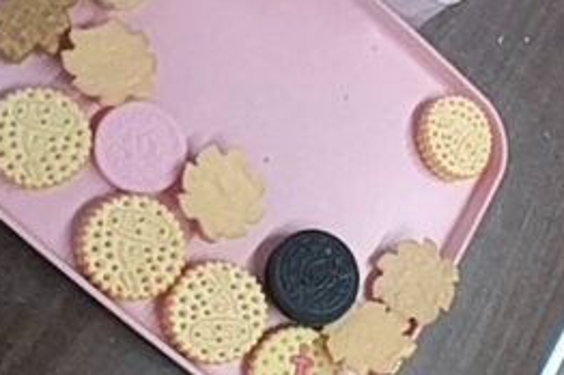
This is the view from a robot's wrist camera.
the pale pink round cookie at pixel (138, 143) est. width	1.7 inches
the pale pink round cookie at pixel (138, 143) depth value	13.1 inches
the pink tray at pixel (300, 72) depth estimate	14.7 inches
